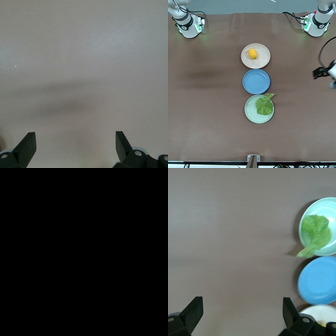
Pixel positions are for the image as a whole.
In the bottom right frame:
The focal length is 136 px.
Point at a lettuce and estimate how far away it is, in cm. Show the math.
Pixel: (316, 232)
Opposite edges: (312, 256), (318, 215)
Apparent size = √((318 − 312)² + (256 − 215)²) = 41 px
Physical size ≈ 14.2 cm
Distance = focal length × physical size ÷ apparent size = 136 × 14.2 ÷ 41 = 47.1 cm
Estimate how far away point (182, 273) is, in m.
0.50
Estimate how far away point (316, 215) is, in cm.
47.0
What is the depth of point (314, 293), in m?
0.54
